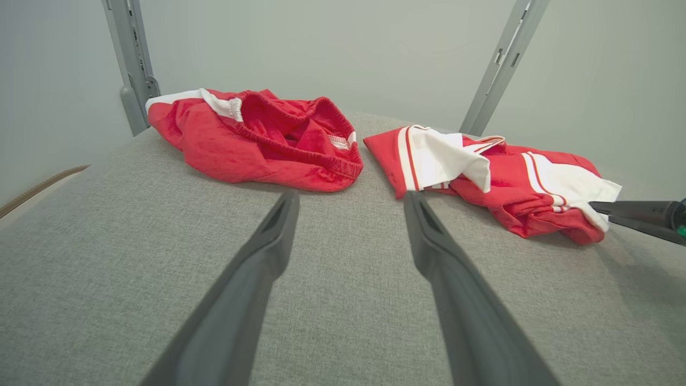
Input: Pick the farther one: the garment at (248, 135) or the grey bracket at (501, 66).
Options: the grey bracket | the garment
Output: the grey bracket
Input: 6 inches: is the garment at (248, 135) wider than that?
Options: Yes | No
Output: No
